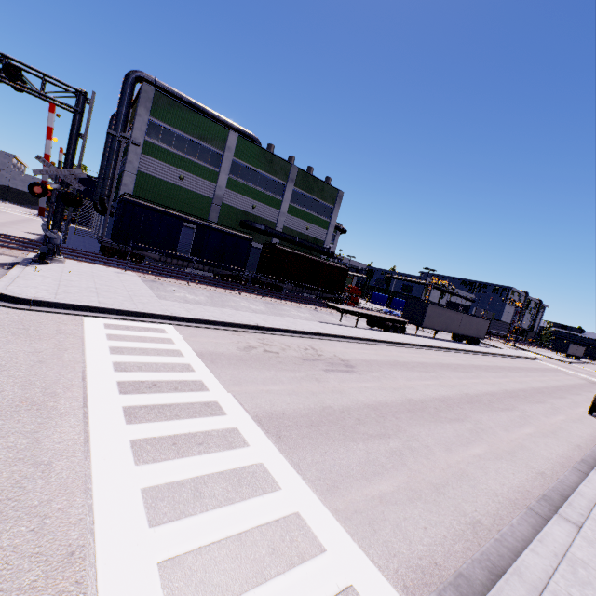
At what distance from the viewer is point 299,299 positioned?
3180 cm

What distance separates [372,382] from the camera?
11148 millimetres

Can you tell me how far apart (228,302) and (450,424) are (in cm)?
1574

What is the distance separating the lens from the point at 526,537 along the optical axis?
4844mm

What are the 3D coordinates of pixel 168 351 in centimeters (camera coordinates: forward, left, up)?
(875, 381, -157)

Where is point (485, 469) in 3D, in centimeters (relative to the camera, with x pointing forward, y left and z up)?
(686, -432, -396)

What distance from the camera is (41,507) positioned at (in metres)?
3.31

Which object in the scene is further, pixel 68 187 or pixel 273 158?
pixel 273 158

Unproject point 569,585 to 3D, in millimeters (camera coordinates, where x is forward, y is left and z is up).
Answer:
(3869, -3525, -3730)

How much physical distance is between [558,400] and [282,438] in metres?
19.4

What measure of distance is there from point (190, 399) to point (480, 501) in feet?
19.8

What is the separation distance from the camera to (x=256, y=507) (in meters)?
4.09

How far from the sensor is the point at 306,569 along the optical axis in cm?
342

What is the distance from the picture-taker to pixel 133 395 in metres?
5.99

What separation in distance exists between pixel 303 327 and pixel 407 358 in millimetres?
6578

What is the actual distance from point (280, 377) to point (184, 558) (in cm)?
598

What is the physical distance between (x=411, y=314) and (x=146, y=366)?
96.4 ft

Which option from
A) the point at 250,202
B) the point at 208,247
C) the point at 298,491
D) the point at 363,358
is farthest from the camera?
the point at 250,202

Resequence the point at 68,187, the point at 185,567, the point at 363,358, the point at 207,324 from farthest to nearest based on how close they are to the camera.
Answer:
1. the point at 68,187
2. the point at 363,358
3. the point at 207,324
4. the point at 185,567

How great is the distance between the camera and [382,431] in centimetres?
737

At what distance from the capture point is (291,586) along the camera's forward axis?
10.5 feet

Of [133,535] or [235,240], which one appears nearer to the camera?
[133,535]

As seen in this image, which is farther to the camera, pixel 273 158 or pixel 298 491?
pixel 273 158
